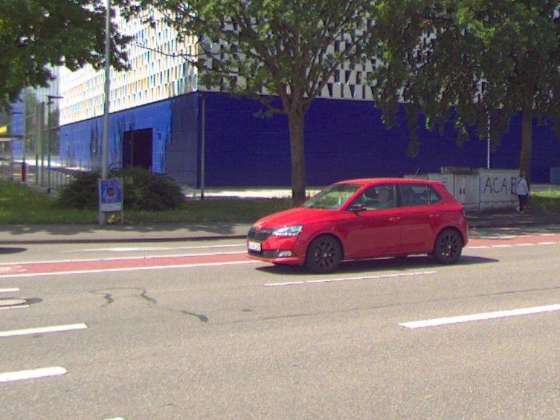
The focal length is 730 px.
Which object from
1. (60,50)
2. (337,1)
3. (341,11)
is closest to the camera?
(60,50)

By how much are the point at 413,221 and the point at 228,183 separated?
79.3ft

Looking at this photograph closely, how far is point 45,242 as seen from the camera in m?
16.6

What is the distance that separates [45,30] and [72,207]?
526cm

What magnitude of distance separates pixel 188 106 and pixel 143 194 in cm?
1433

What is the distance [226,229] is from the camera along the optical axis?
19.4m

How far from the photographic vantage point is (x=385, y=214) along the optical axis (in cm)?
1200

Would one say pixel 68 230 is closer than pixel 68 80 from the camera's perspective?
Yes

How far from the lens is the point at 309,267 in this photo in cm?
1126

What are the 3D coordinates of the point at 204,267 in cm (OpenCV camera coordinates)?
(-111, 83, 1130)

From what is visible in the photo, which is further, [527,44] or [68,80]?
[68,80]

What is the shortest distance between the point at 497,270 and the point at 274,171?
29.2 metres

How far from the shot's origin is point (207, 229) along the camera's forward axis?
19.3m

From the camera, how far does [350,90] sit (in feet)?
135

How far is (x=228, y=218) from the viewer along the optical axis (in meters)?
21.5

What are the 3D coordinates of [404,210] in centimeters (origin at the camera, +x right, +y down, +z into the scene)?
(209, 1, 1214)

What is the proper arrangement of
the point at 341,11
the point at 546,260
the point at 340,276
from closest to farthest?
the point at 340,276 → the point at 546,260 → the point at 341,11

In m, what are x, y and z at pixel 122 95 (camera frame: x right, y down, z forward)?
(-10.61, -7.54, 50.47)

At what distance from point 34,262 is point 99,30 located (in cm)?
1408

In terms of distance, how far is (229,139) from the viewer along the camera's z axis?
38.4m

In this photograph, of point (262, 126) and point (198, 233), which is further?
point (262, 126)

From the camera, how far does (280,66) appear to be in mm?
21737

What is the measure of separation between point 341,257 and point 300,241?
2.30 feet
